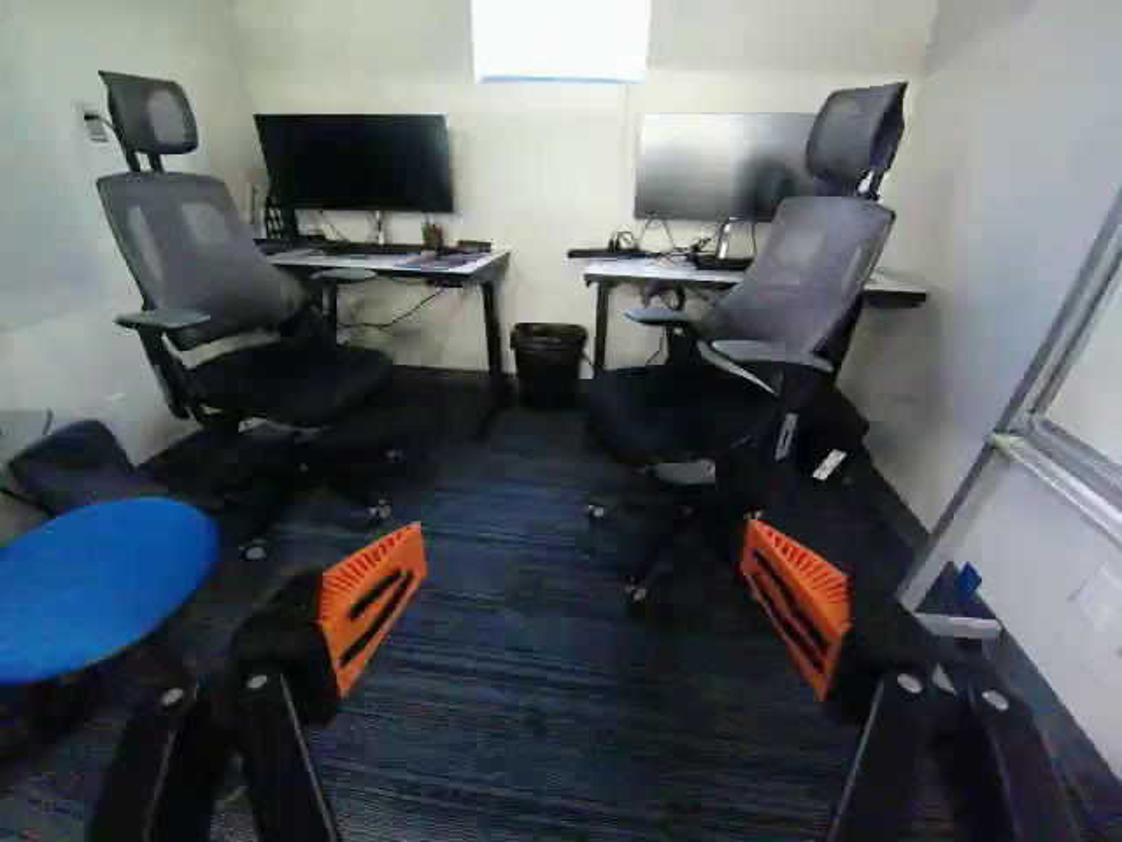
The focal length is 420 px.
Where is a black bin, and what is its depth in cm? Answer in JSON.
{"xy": [547, 365], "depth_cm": 208.1}
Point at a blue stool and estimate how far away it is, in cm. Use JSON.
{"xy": [106, 588], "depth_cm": 55.6}
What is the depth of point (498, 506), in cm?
154.4
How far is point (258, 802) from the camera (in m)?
0.076
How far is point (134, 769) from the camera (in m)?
0.077
